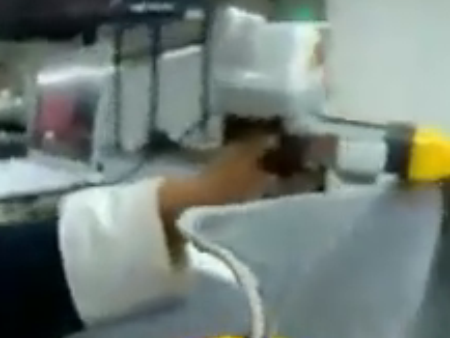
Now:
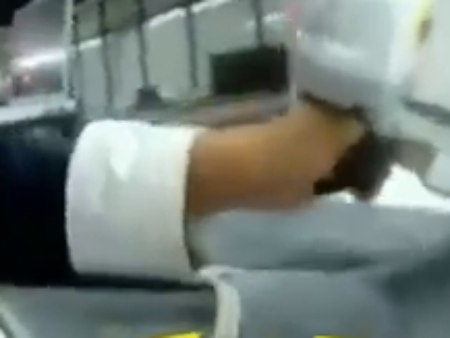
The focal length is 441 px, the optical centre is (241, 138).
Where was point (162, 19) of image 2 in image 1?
[178, 54]
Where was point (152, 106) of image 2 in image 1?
[161, 147]
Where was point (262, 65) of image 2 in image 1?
hidden
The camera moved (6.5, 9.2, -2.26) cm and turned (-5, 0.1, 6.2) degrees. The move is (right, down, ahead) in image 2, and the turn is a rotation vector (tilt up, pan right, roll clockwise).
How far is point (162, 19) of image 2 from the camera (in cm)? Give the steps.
Match in image 1: (178, 54)
Lens distortion: too large to triangulate
Estimated depth ≈ 496.7 cm
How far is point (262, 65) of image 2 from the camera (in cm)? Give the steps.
Match in image 1: hidden, so can't triangulate
Estimated depth ≈ 349.1 cm
